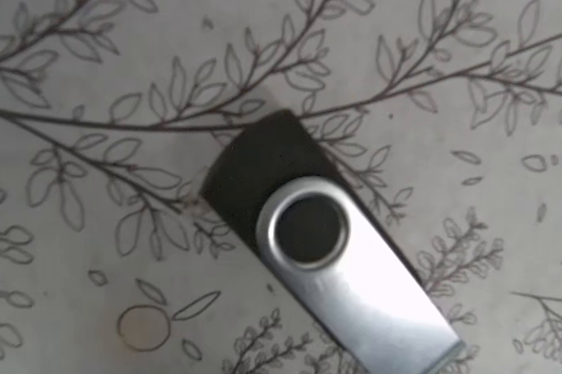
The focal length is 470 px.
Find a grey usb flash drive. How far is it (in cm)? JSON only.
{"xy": [275, 189], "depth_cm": 7.2}
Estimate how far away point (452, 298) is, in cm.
9.3
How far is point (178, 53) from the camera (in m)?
0.07
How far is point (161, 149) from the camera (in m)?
0.08
